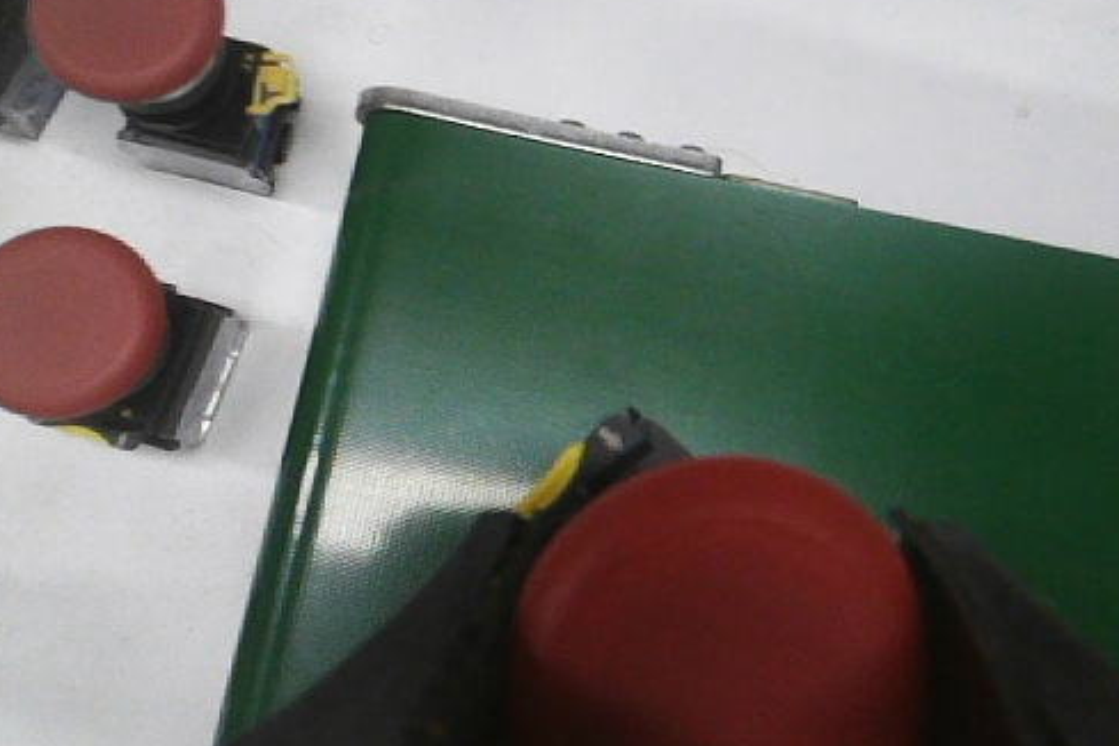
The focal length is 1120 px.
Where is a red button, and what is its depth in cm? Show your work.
Location: (72, 300)
Edges: (75, 229), (75, 415)
Size in pixels = 415 - 229 = 186 px
True size ≈ 3.6 cm
Distance from the camera = focal length * true size / size in pixels = 1120 * 3.6 / 186 = 21.7 cm
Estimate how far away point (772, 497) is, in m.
0.105
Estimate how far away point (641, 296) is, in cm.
24.4
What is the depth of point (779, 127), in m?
0.331
